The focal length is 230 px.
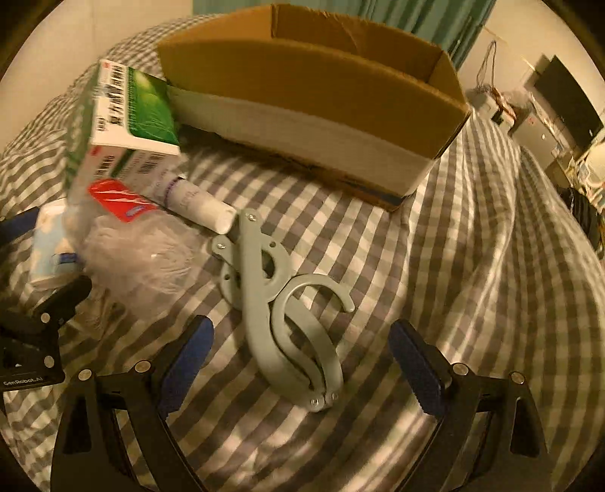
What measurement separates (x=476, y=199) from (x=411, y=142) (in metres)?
0.131

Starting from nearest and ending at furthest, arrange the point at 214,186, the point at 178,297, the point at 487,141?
the point at 178,297 → the point at 214,186 → the point at 487,141

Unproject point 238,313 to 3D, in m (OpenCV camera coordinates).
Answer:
(-0.037, 0.036, 0.132)

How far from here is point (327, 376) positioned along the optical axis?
0.118 m

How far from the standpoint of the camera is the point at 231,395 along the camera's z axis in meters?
0.107

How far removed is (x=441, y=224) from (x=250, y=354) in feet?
0.543

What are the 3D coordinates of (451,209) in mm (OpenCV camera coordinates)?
(124, -36, 163)

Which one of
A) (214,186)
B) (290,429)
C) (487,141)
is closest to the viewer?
(290,429)

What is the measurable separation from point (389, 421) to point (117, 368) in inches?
6.49

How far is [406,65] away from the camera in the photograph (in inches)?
7.18

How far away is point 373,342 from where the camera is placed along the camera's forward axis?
5.13 inches

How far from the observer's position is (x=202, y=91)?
0.127m

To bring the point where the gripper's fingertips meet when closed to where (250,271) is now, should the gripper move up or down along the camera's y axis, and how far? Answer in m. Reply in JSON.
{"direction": "up", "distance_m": 0.026}

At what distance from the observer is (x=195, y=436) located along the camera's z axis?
89 millimetres

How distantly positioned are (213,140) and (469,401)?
23.4cm

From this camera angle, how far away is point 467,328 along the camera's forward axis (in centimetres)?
10.1

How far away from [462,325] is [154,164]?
228 millimetres

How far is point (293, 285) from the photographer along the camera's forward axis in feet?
0.457

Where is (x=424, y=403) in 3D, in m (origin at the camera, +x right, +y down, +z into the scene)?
(0.048, 0.058, 0.068)

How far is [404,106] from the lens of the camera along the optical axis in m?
0.096

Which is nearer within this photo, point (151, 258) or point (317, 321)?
point (151, 258)

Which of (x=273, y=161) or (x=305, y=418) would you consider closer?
(x=305, y=418)

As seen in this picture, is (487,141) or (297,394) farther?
(487,141)

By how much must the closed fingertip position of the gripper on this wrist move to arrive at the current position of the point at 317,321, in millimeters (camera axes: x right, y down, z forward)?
(8, 4, 5)

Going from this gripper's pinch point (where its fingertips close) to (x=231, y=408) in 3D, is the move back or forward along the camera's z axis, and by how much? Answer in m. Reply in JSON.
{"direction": "back", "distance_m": 0.027}

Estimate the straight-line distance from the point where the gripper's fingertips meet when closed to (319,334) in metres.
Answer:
0.014
